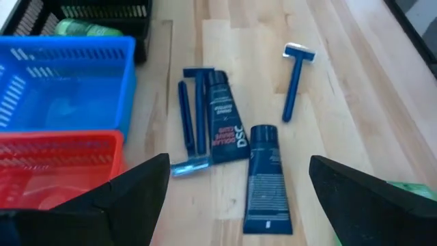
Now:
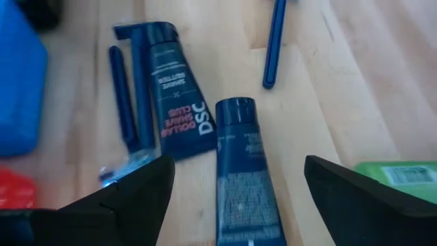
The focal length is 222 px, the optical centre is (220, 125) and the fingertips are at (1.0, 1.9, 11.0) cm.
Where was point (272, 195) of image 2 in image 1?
[284, 192]
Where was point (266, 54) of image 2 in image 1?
[286, 98]
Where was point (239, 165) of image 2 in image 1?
[264, 168]
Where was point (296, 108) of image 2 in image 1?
[305, 137]
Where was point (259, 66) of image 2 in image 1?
[280, 106]
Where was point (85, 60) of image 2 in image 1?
[160, 88]
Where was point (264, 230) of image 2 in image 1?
[278, 215]
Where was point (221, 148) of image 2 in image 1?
[253, 156]
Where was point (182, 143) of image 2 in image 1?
[225, 151]
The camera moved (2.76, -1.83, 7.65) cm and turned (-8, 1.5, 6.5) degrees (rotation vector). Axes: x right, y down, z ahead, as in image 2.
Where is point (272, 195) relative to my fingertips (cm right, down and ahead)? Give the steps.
Same point in image 1: (284, 192)
Lens distortion: small
With the camera's turn undone = (284, 192) rotated by (8, -1.5, -6.5) degrees = (281, 152)
Disparity in y = 152 − 195 = -43 px
Pixels from centre = 152 − 125 = 27 px
Depth = (focal length × move down − pixels from centre × move ahead) / disparity = (222 × (-1.83) − 27 × 7.65) / (-43) = (-406.26 − 206.55) / (-43) = -612.81 / (-43) = 14.3 cm
Right of the camera = (x − centre x) × depth / focal length = (272 − 220) × 14.3 / 222 = 3.3 cm
Down from the camera = (y − centre y) × depth / focal length = (195 − 125) × 14.3 / 222 = 4.5 cm
Offset = (right, down, depth) − fingertips = (3.3, 4.5, 14.3) − (1.0, 1.9, 11.0) = (2.3, 2.6, 3.3) cm
Between the fingers? no
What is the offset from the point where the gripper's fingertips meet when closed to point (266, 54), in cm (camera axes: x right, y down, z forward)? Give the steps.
Same point in image 1: (286, 98)
Lens distortion: small
With the camera's turn undone = (286, 98) rotated by (8, -1.5, -6.5) degrees = (276, 59)
Disparity in x = 276 − 266 = 10 px
Pixels from centre = 276 − 220 = 56 px
Depth = (focal length × move right − pixels from centre × move ahead) / disparity = (222 × 2.76 − 56 × 7.65) / 10 = (612.72 − 428.4) / 10 = 184.32 / 10 = 18.4 cm
Right of the camera = (x − centre x) × depth / focal length = (266 − 220) × 18.4 / 222 = 3.8 cm
Down from the camera = (y − centre y) × depth / focal length = (54 − 125) × 18.4 / 222 = -5.9 cm
Offset = (right, down, depth) − fingertips = (3.8, -5.9, 18.4) − (1.0, 1.9, 11.0) = (2.8, -7.8, 7.4) cm
Between the fingers? no
